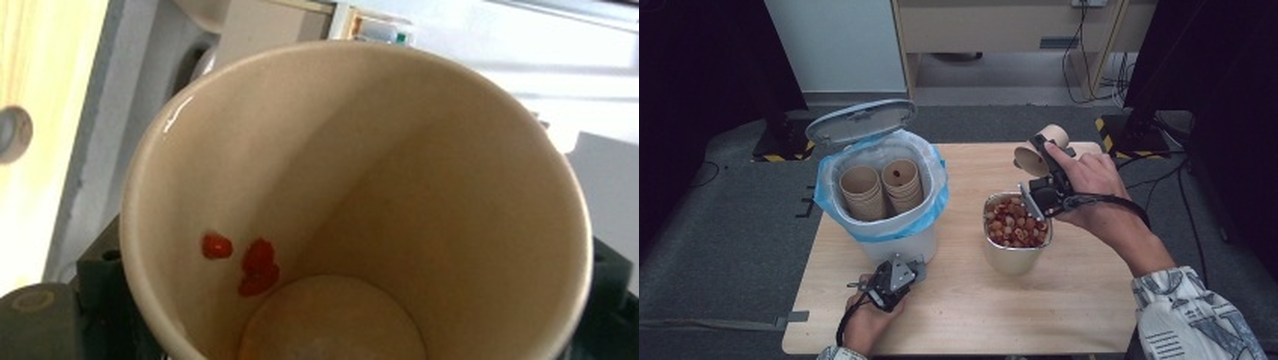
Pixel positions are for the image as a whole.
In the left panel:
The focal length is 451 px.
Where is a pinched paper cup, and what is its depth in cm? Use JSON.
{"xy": [358, 232], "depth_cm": 14.3}
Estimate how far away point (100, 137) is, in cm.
153.4
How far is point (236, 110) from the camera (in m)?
0.094
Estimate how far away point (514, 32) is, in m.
1.348
